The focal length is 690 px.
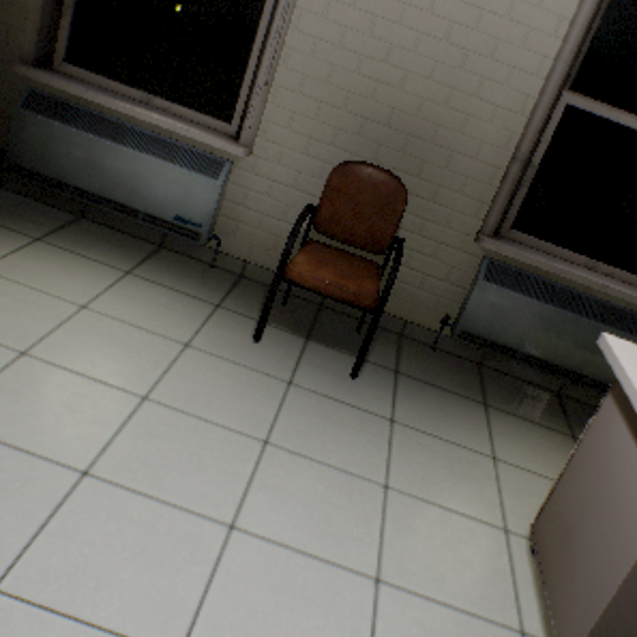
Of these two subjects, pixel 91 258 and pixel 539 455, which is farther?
pixel 91 258

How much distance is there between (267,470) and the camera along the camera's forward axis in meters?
2.56

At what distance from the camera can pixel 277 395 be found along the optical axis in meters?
3.04

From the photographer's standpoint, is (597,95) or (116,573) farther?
(597,95)

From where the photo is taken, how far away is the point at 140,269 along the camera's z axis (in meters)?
3.72

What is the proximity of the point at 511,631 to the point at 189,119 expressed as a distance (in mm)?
3028

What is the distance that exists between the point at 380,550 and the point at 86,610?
3.21 ft

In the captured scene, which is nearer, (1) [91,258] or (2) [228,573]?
(2) [228,573]

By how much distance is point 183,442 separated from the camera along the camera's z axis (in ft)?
8.36

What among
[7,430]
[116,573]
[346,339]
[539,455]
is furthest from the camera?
[346,339]

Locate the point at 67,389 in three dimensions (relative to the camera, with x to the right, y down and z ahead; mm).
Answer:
(-929, 259, 2611)

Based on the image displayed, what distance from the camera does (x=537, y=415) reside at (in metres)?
3.71

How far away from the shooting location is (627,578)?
6.22 feet

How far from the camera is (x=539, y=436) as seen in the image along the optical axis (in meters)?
3.49

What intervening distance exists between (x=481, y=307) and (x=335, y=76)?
1489 mm

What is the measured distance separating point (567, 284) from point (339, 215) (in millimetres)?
1355

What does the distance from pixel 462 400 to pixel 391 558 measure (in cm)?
138

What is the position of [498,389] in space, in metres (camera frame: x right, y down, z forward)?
(1.02, 0.39, 3.84)

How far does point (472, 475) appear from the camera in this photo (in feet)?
9.76

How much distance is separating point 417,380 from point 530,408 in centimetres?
69

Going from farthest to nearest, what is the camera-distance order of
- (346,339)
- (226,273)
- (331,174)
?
(226,273) > (346,339) > (331,174)

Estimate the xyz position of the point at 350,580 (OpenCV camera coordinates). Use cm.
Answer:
(11, 83, 221)

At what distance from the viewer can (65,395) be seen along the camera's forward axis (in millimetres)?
2572
